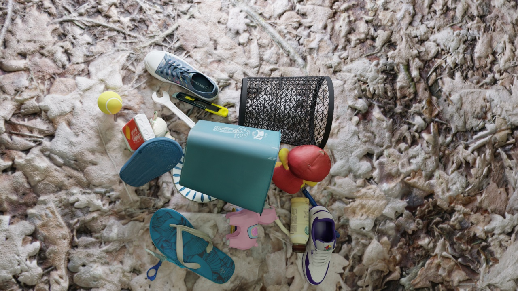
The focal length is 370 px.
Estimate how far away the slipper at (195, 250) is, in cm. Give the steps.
Edges: (148, 270), (234, 270)
True span across the line of sight: about 24.6 cm
Span in pixels = 234 - 148 = 86 px
Distance from the camera = focal length * true span / span in pixels = 370 * 24.6 / 86 = 105.8 cm
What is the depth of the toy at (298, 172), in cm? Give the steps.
Edges: (274, 168), (330, 168)
True span across the line of sight: about 16.2 cm
Span in pixels = 330 - 274 = 56 px
Distance from the camera = focal length * true span / span in pixels = 370 * 16.2 / 56 = 107.0 cm
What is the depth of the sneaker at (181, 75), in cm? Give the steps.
Edges: (144, 58), (218, 90)
True span across the line of sight: about 23.5 cm
Span in pixels = sqrt((218 - 144)^2 + (90 - 58)^2) = 81 px
Distance from the camera = focal length * true span / span in pixels = 370 * 23.5 / 81 = 107.3 cm
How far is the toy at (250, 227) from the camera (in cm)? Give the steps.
Edges: (225, 218), (278, 218)
True span across the line of sight: about 14.9 cm
Span in pixels = 278 - 225 = 53 px
Distance from the camera = focal length * true span / span in pixels = 370 * 14.9 / 53 = 104.0 cm
